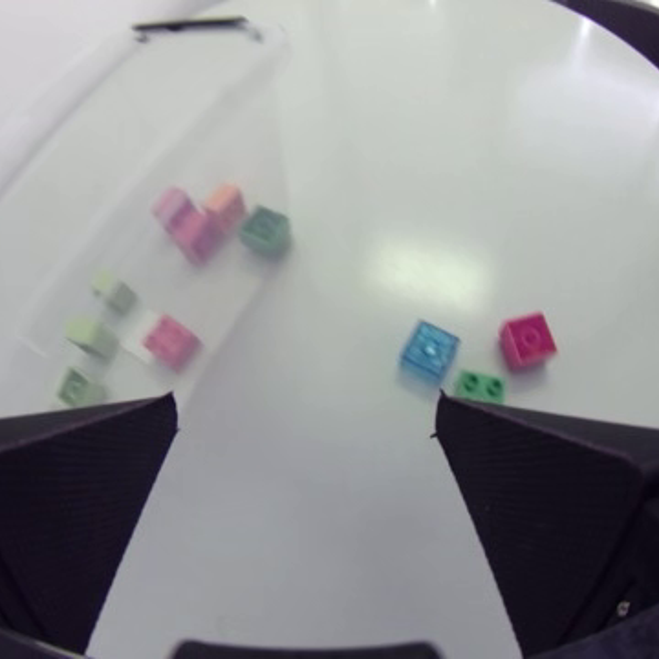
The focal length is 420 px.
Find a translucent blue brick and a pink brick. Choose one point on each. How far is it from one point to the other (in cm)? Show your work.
Translucent blue brick: pixel (429, 350), depth ≈ 26.6 cm
Pink brick: pixel (528, 339), depth ≈ 25.7 cm
Offset in the image plane ≈ 7.2 cm
Depth offset = 26.6 - 25.7 = 0.9 cm
Straight-line distance = √(offset in the image plane² + depth offset²) = √(7.2² + 0.9²) = 7.3 cm
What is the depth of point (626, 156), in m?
0.341
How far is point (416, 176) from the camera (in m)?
0.364
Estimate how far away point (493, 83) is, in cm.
42.3
